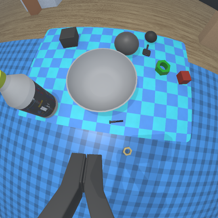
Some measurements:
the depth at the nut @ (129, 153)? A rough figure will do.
28 cm.
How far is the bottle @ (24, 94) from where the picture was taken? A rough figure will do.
Roughly 18 cm from the viewpoint.
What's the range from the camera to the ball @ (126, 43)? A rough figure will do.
Somewhere near 29 cm.
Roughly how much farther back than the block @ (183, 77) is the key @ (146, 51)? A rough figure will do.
5 cm behind.
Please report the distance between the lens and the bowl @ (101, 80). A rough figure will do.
I'd say 33 cm.
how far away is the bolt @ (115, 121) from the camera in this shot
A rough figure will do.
The depth is 30 cm.
